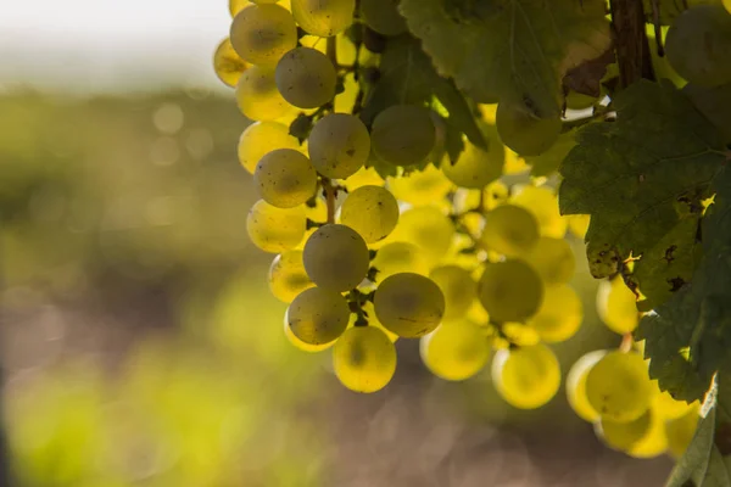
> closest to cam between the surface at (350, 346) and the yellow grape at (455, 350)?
the surface at (350, 346)
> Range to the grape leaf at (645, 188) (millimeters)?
236 millimeters
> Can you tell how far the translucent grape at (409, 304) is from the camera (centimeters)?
25.3 centimeters
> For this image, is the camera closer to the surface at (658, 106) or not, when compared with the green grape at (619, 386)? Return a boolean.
true
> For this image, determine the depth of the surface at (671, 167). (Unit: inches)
9.3 inches
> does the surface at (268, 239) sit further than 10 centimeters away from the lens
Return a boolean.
true
